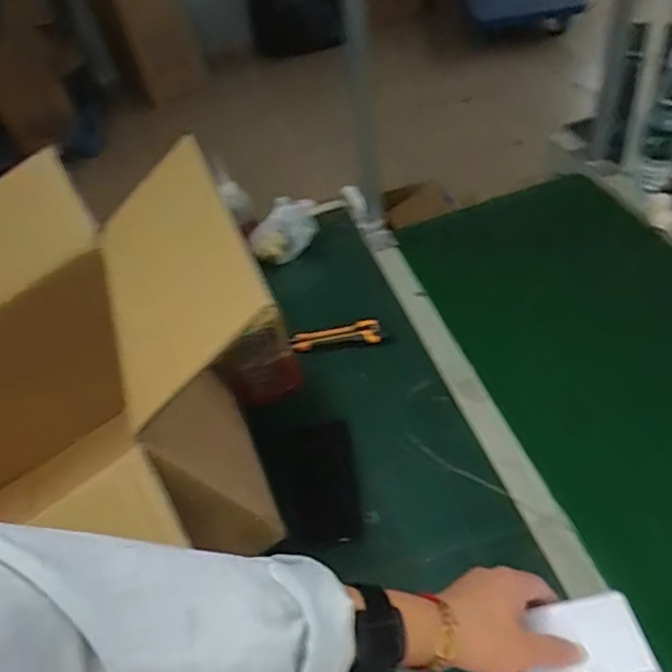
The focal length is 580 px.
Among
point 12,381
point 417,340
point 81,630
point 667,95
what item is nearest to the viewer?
point 81,630

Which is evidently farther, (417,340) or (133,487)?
(417,340)

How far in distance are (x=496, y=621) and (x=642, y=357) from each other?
0.779m

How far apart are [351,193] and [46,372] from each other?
64.6 centimetres

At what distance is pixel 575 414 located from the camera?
3.674ft

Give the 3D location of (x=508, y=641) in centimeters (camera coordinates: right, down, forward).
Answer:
(12.7, 22.4, 42.9)

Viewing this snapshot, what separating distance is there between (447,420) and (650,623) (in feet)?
2.161

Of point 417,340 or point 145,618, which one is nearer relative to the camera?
point 145,618

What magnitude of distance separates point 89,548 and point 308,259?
76.1cm

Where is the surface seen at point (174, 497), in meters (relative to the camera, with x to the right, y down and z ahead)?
(-0.143, 0.143, 0.516)

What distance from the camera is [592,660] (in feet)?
1.504

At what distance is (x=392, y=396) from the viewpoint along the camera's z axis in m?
0.820

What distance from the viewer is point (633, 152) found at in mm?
1026

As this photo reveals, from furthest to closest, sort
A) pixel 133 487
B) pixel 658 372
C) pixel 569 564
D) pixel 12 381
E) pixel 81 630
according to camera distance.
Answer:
pixel 658 372 → pixel 12 381 → pixel 569 564 → pixel 133 487 → pixel 81 630

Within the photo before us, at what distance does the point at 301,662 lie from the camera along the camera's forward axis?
0.357 m

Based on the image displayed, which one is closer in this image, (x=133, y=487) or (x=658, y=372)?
(x=133, y=487)

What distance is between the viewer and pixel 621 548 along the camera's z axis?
1117 millimetres

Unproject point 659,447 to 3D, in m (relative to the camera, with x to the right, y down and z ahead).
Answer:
(0.598, 0.206, 1.081)

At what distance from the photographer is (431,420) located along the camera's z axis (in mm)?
790

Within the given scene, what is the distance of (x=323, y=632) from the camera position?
0.362 metres

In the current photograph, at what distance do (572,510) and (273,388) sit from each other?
70.3 centimetres

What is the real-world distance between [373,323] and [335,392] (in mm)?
128

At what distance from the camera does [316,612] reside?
0.367 metres
